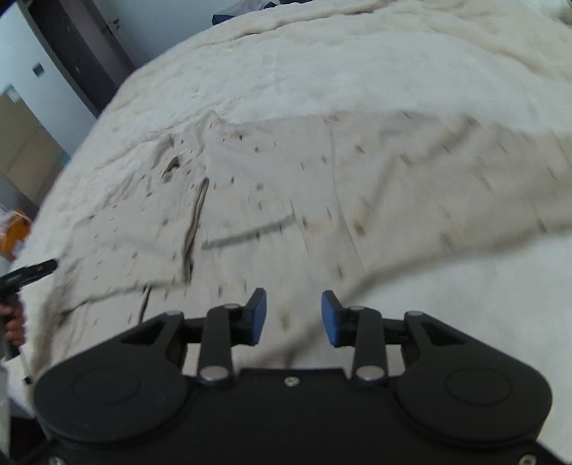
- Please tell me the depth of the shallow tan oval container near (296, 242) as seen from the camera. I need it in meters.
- Not in this picture
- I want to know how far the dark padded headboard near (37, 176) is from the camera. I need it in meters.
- Not visible
